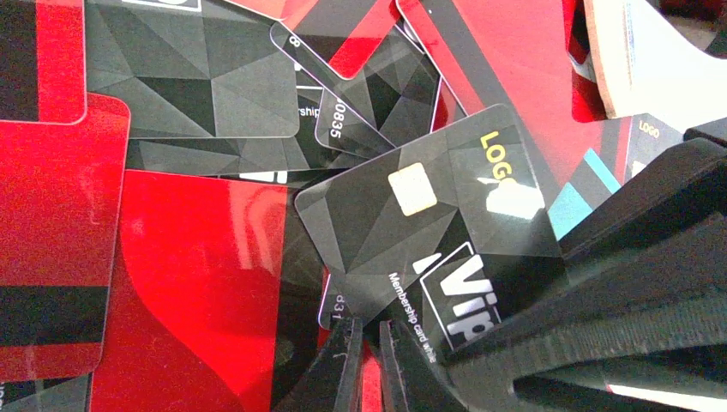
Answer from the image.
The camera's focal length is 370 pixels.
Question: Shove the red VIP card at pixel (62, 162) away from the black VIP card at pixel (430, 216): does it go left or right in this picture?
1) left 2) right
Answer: 1

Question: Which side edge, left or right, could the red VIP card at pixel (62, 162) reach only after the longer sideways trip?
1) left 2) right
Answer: 2

